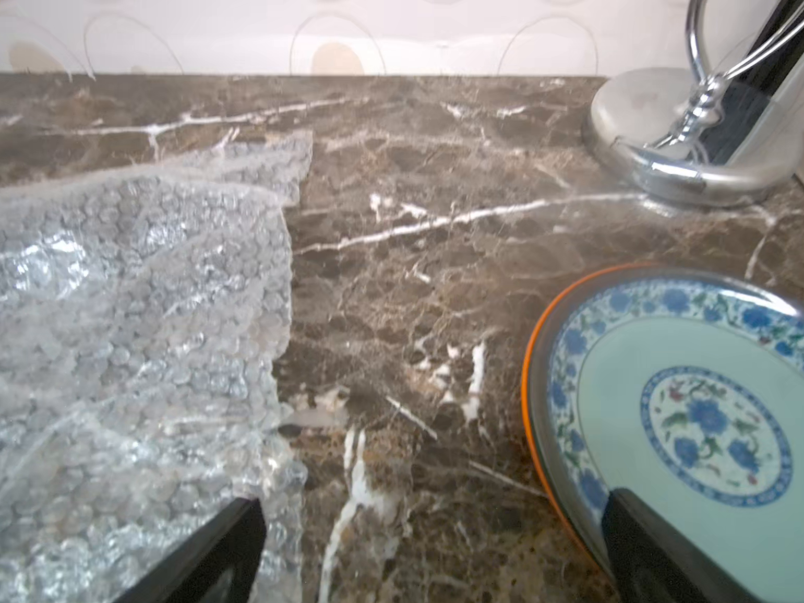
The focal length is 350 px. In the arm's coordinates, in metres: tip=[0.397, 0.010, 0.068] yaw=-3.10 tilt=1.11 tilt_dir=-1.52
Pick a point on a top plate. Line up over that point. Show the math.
Top plate: at (719, 434)
Where the gripper would land: (435, 537)
Offset right in the picture ~ 0.114 m
Offset up in the picture ~ 0.032 m
Picture right, in the arm's axes = (cos(yaw), sin(yaw)) = (cos(-3.10), sin(-3.10)) = (-0.999, -0.042)
Picture up, in the arm's axes = (-sin(yaw), cos(yaw)) = (0.042, -0.999)
Move = offset right * picture right + offset up * picture up = 0.114 * (-0.999, -0.042) + 0.032 * (0.042, -0.999) = (-0.113, -0.037) m
Target = tip + move = (0.397, 0.010) + (-0.113, -0.037) = (0.284, -0.027) m
Length of the move = sqrt((-0.113)**2 + (-0.037)**2) = 0.119 m
Lined up before the move (within 0.02 m)? 0.119 >= 0.02, so no
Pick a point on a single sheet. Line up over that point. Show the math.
Single sheet: at (96, 324)
Where the gripper would land: (435, 537)
Offset right in the picture ~ -0.187 m
Offset up in the picture ~ 0.091 m
Picture right, in the arm's axes = (cos(yaw), sin(yaw)) = (cos(-3.10), sin(-3.10)) = (-0.999, -0.042)
Picture up, in the arm's axes = (-sin(yaw), cos(yaw)) = (0.042, -0.999)
Move = offset right * picture right + offset up * picture up = -0.187 * (-0.999, -0.042) + 0.091 * (0.042, -0.999) = (0.191, -0.083) m
Target = tip + move = (0.397, 0.010) + (0.191, -0.083) = (0.588, -0.073) m
Length of the move = sqrt(0.191**2 + (-0.083)**2) = 0.208 m
Lined up before the move (within 0.02 m)? 0.208 >= 0.02, so no
